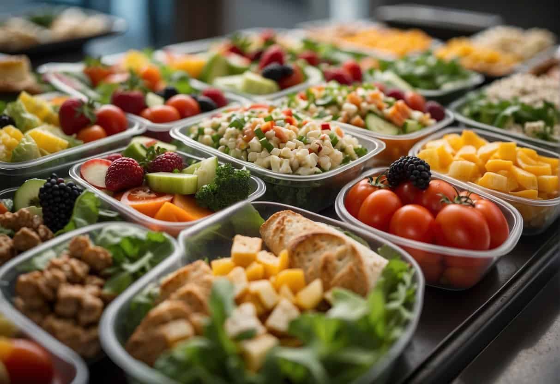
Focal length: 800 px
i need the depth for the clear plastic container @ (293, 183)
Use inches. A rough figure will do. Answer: 22
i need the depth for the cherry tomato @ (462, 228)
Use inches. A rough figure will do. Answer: 19
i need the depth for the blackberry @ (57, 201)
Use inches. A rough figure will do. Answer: 20
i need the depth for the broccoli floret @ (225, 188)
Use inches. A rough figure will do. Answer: 21
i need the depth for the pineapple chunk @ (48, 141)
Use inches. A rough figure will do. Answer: 23
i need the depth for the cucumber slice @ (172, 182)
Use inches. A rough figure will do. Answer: 21
